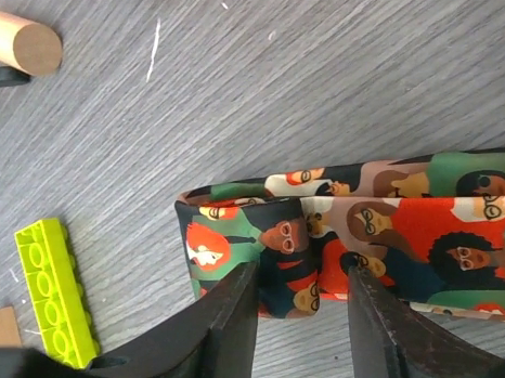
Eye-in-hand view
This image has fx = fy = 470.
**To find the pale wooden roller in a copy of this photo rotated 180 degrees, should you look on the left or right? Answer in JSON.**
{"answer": "right"}

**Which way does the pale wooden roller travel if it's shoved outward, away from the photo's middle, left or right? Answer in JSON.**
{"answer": "left"}

